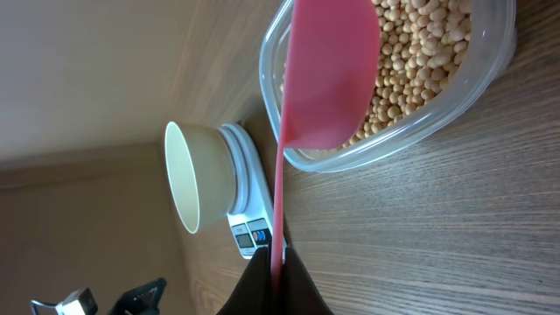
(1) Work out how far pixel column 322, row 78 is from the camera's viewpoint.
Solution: About 109 millimeters
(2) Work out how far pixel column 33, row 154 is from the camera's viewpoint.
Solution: About 958 millimeters
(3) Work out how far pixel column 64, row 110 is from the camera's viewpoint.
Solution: About 762 millimeters
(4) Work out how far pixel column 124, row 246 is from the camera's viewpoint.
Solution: About 1030 millimeters
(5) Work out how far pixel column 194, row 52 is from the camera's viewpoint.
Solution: About 594 millimeters
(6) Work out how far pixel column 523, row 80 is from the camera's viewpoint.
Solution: About 149 millimeters
